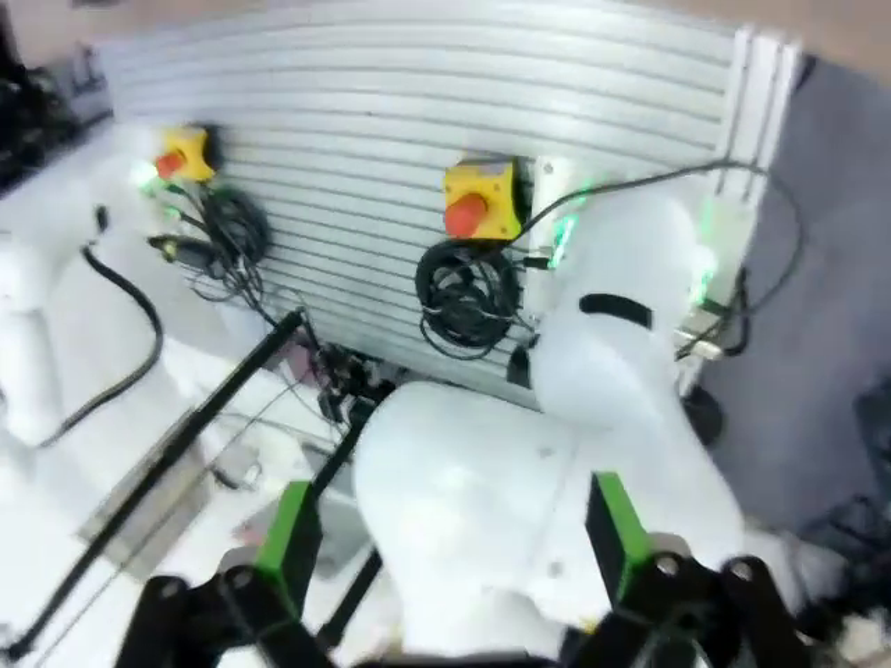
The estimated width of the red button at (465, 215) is 4.1 centimetres.
